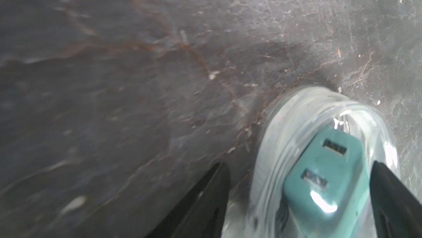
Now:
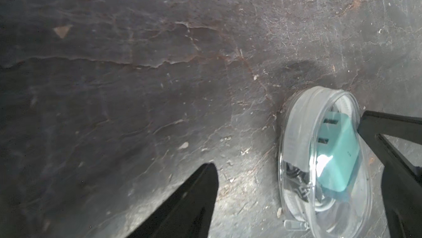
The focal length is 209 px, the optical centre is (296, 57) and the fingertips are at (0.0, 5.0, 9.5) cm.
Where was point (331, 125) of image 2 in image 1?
[335, 155]
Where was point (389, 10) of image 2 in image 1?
out of view
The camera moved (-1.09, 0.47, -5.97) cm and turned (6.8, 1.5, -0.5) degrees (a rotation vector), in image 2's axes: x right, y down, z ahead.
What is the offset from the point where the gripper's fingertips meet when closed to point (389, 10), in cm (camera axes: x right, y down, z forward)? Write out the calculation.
In image 1: out of view, so can't triangulate
Estimated depth ~ 28.8 cm
Right of the camera ~ 12.8 cm
Down from the camera ~ -6.0 cm
Offset = (right, down, depth) - fingertips = (12.8, -6.0, 28.8) - (0.0, 5.0, 9.5) = (12.8, -11.0, 19.3) cm
Would closing now pinch that exact spot? no
